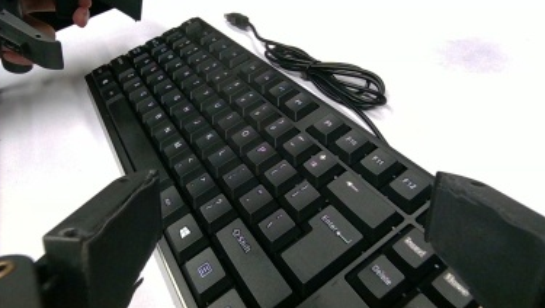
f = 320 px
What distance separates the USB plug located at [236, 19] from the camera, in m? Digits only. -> 0.327
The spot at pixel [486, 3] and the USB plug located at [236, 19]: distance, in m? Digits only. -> 0.223
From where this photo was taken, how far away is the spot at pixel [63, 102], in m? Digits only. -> 0.298
